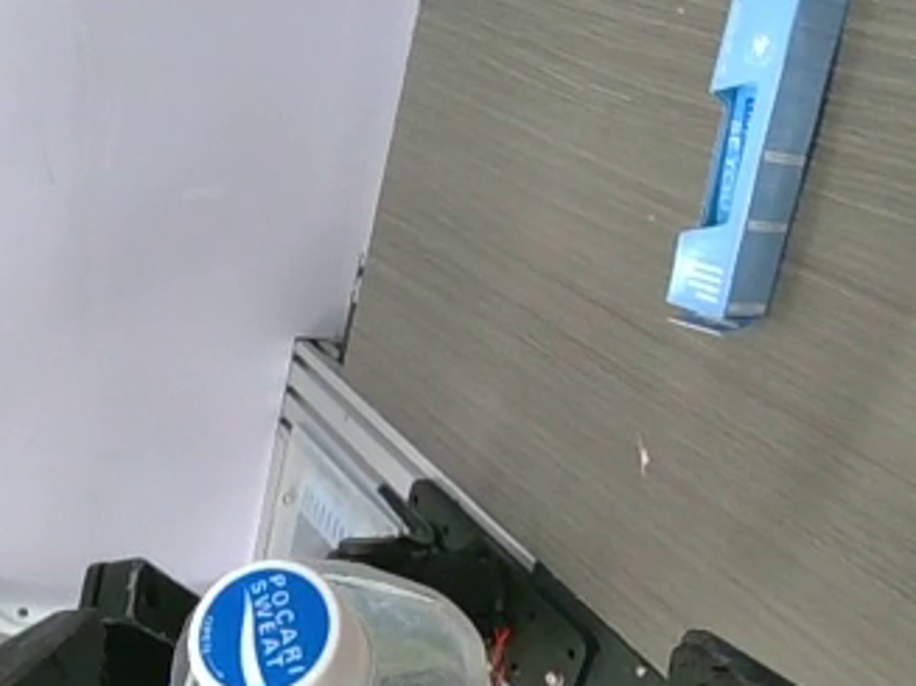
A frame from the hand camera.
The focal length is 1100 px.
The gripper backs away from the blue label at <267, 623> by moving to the right.
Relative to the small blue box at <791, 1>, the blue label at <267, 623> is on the left in the image.
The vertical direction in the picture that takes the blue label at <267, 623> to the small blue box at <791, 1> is up.
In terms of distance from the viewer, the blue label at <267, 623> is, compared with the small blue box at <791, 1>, closer.
